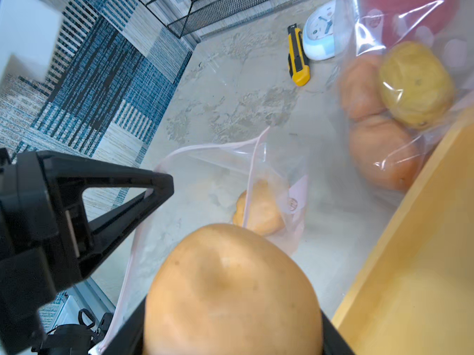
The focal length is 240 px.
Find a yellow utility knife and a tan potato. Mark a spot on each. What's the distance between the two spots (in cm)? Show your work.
Yellow utility knife: pixel (299, 64), depth: about 43.1 cm
Tan potato: pixel (234, 319), depth: about 6.4 cm
Difference across the image: about 25.8 cm
Depth difference = 43.1 - 6.4 = 36.7 cm
Straight-line distance = sqrt(difference across the image^2 + depth difference^2) = sqrt(25.8^2 + 36.7^2) = 44.9 cm
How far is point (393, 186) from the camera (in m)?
0.242
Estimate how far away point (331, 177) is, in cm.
33.0
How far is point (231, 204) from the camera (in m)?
0.417
